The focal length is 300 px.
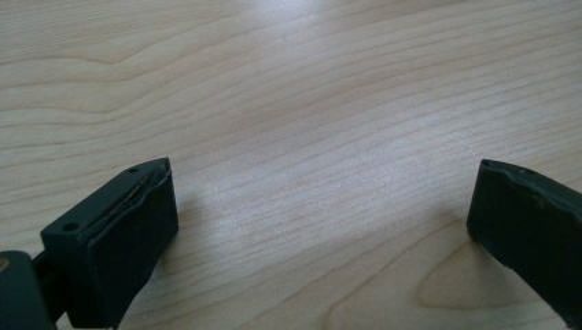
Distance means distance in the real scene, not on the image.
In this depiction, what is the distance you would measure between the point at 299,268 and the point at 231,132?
54 mm

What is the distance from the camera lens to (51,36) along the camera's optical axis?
131mm

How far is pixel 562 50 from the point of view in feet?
0.415

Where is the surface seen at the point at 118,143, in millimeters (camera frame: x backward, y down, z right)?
(-110, -8, -64)

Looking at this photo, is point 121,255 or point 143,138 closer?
point 121,255

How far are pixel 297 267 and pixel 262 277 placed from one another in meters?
0.011

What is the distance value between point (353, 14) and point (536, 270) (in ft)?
0.389

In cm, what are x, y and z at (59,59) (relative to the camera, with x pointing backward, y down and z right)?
(-12.6, -4.5, -9.9)

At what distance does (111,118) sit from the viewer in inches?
4.50

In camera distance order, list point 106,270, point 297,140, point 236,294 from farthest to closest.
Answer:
point 297,140 → point 236,294 → point 106,270

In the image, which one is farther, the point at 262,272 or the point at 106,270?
the point at 262,272

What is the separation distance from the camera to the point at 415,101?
117mm

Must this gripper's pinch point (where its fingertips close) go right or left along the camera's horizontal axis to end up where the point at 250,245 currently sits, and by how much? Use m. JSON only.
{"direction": "left", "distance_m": 0.023}

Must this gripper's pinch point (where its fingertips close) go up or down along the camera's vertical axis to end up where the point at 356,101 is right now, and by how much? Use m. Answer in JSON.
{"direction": "up", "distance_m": 0.027}

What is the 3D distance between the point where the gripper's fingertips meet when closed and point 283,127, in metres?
0.021

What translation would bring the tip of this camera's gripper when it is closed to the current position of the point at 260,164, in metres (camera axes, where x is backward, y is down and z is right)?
(0.005, -0.002, -0.021)

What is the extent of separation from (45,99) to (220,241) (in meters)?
0.093

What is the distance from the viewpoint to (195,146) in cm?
10.9

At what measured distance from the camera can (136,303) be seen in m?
0.089

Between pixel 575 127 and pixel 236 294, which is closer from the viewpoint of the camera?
pixel 236 294

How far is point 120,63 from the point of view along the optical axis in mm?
125

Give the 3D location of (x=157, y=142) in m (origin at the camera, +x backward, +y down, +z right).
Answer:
(-0.110, -0.008, -0.050)

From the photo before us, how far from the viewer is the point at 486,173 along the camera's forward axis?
0.076m

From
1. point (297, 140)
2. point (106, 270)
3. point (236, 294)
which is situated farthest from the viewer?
point (297, 140)

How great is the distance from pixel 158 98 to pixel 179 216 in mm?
50

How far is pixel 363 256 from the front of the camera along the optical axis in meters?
0.093

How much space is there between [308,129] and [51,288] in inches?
3.32
